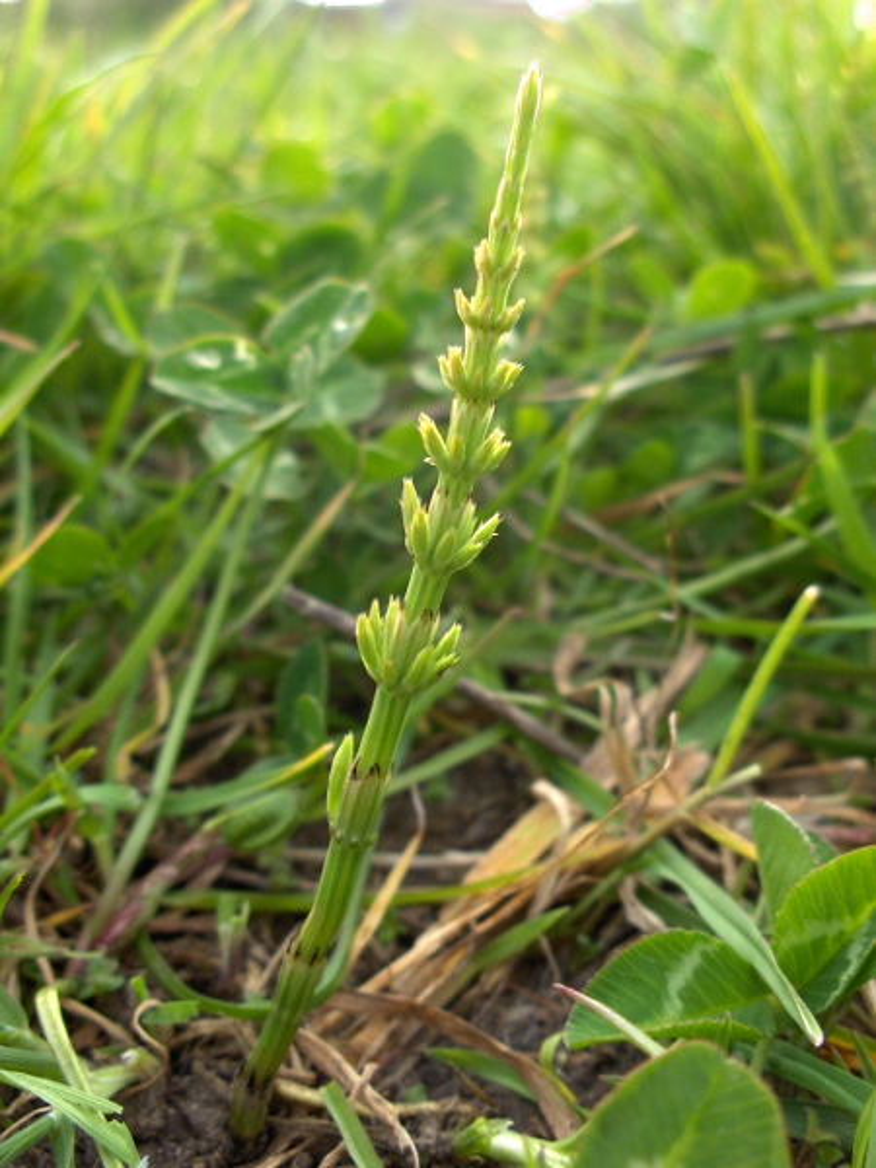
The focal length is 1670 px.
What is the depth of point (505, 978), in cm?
23.0
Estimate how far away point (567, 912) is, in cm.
22.9
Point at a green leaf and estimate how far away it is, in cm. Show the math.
Location: (686, 1118)
Opposite edges: (586, 1126), (777, 1110)
Size in the image = √((777 − 586)² + (1126 − 1110)²) = 192 px
Actual size ≈ 1.9 cm
Distance = focal length × actual size / size in the image = 1670 × 1.9 / 192 = 16.5 cm
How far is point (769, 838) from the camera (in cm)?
21.2
